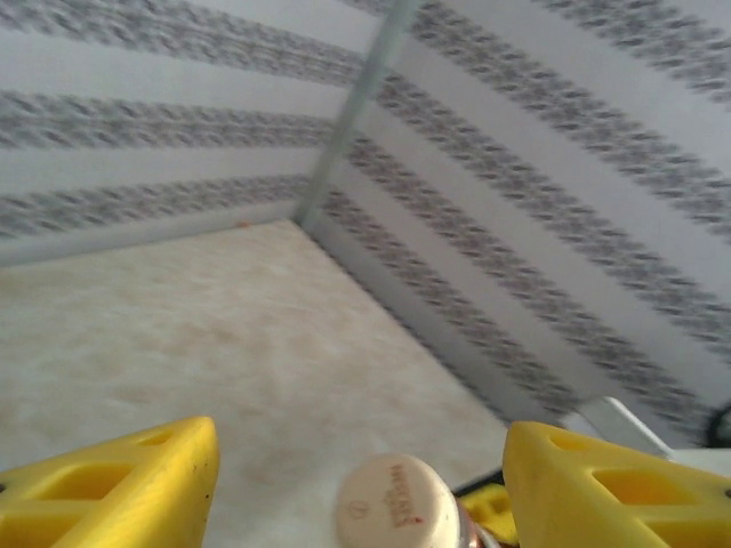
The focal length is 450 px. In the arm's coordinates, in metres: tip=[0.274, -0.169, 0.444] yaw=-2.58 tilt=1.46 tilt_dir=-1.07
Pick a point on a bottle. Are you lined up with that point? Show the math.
Bottle: at (394, 502)
Spot straight below the gripper: below the picture
Gap right in the picture: about 0.026 m
Gap up in the picture: about 0.010 m
Picture right, in the arm's axes = (cos(yaw), sin(yaw)) = (cos(-2.58), sin(-2.58)) = (-0.846, -0.533)
Picture up, in the arm's axes = (-sin(yaw), cos(yaw)) = (0.533, -0.846)
Move = gap right * picture right + gap up * picture up = 0.026 * (-0.846, -0.533) + 0.010 * (0.533, -0.846) = (-0.017, -0.022) m
New position = tip + move = (0.274, -0.169) + (-0.017, -0.022) = (0.257, -0.191) m
Distance to move = sqrt((-0.017)^2 + (-0.022)^2) = 0.028 m
Lined up (within 0.02 m)? 0.028 >= 0.02, so no
